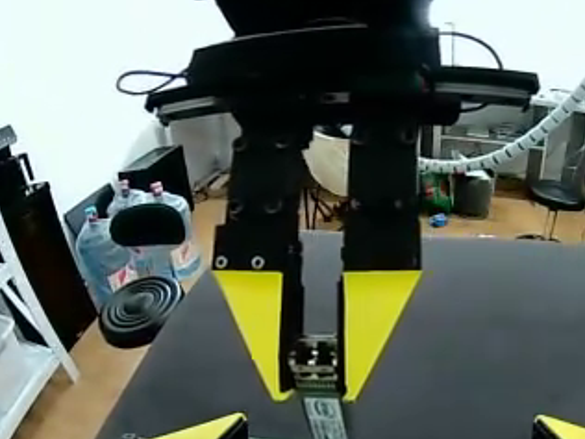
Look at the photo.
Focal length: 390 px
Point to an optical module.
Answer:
<317, 367>
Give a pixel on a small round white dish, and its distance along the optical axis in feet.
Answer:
I can't see the small round white dish here.
